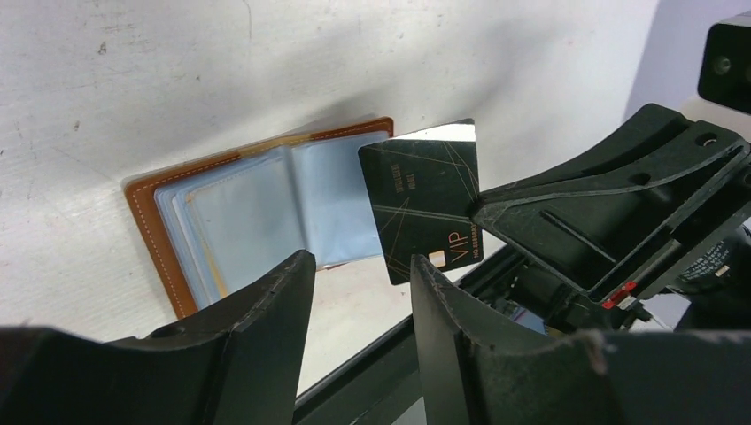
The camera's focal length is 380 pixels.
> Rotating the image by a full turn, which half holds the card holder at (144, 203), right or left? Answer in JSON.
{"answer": "left"}
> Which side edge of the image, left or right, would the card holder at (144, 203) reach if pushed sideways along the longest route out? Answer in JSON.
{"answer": "right"}
